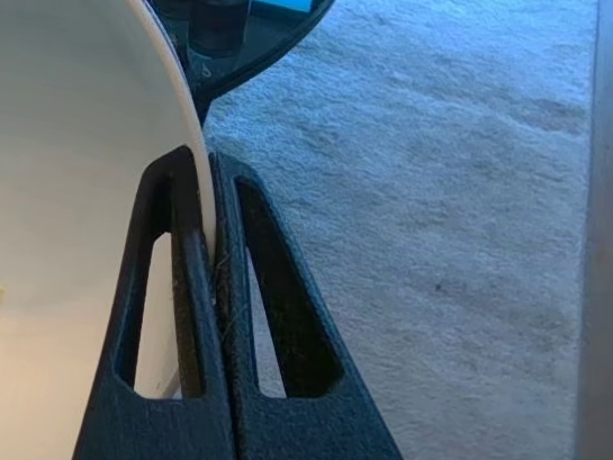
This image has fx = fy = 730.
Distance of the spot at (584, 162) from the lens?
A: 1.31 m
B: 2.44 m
A: 1.31 m
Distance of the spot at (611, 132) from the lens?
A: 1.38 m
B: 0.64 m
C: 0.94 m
A: 1.38 m
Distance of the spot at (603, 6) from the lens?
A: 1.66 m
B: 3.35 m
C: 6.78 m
A: 1.66 m
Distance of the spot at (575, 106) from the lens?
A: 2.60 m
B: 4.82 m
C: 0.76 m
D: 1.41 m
D: 1.41 m
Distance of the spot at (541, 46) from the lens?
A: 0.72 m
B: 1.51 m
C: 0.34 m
B: 1.51 m
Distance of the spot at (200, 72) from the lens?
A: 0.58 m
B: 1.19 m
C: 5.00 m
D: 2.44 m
A: 0.58 m
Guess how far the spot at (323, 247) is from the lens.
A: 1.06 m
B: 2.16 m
A: 1.06 m
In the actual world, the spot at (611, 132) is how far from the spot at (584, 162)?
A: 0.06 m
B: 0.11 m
B: 0.11 m
